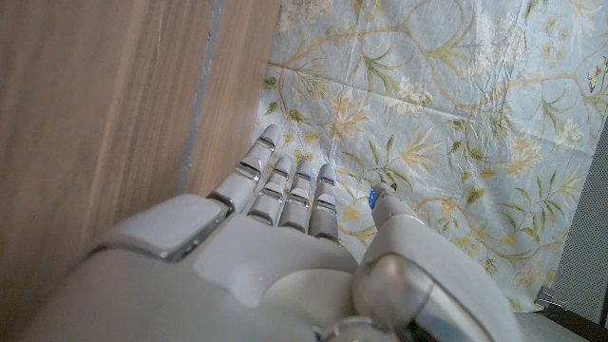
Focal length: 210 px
<question>Give a pixel on a floral curtain, and its distance along the optical axis in millimeters. (Use 'missing' if it's out of view.)</question>
<answer>(427, 114), 479 mm</answer>
